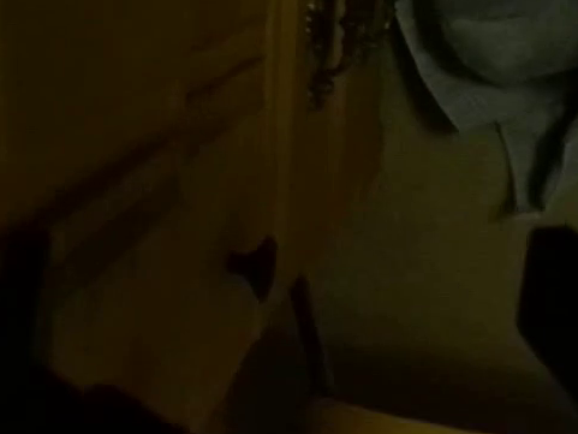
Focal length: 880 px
The estimated depth of point column 444, row 113 from the camera is 87 cm.
The camera is separated from point column 562, row 63 by 73 cm.
Along the camera's viewing axis, point column 392, row 162 is 90 cm out.
When point column 508, row 398 and point column 496, row 114 are compared by distance to the camera, the closer is point column 496, row 114.
